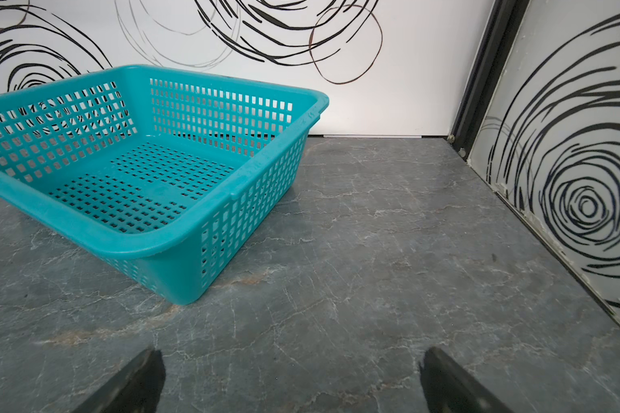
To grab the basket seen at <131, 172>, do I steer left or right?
left
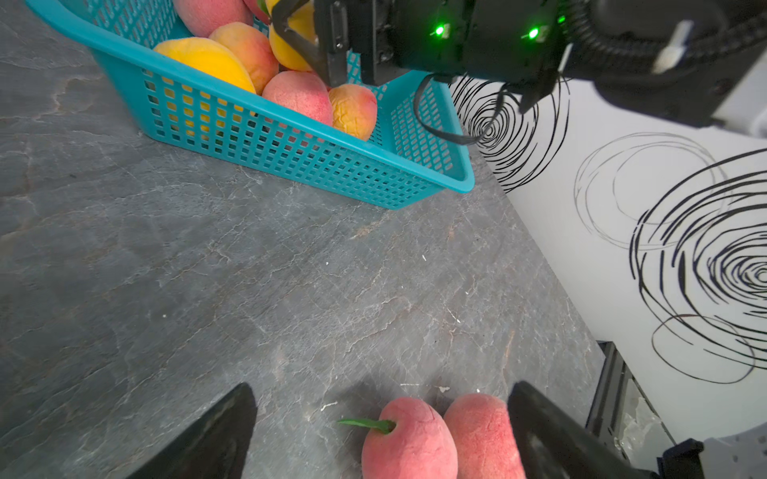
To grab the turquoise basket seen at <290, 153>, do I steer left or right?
left
